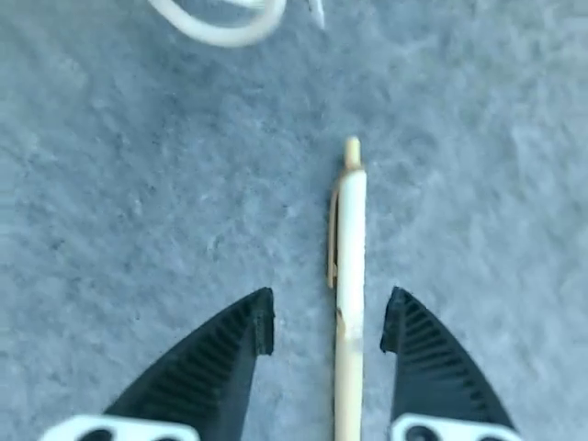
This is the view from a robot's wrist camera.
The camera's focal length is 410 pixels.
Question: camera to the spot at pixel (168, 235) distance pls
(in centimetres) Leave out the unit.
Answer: 16.9

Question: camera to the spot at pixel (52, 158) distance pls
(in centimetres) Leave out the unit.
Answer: 16.5

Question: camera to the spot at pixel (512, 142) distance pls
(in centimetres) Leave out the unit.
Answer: 17.3

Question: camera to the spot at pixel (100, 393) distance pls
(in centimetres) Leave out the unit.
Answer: 17.1

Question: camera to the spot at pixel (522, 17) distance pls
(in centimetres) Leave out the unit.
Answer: 17.0

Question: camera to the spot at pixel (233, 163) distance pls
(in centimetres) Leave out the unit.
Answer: 16.8

